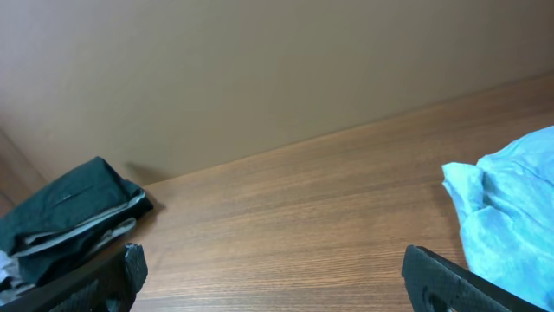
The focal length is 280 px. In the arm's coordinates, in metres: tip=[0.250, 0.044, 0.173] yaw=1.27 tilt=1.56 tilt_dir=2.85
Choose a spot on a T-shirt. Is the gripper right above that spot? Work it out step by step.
T-shirt: at (512, 208)
Going straight down, the gripper lands: below the picture
Error right in the picture ~ 0.176 m
Error up in the picture ~ 0.151 m
Picture right, in the arm's axes = (cos(yaw), sin(yaw)) = (cos(1.27), sin(1.27)) = (0.296, 0.955)
Picture up, in the arm's axes = (-sin(yaw), cos(yaw)) = (-0.955, 0.296)
Move = error right * picture right + error up * picture up = 0.176 * (0.296, 0.955) + 0.151 * (-0.955, 0.296) = (-0.092, 0.213) m
Target = tip + move = (0.250, 0.044) + (-0.092, 0.213) = (0.158, 0.257) m
Distance to move = sqrt((-0.092)**2 + 0.213**2) = 0.232 m
Lined up (within 0.02 m)? 0.232 >= 0.02, so no
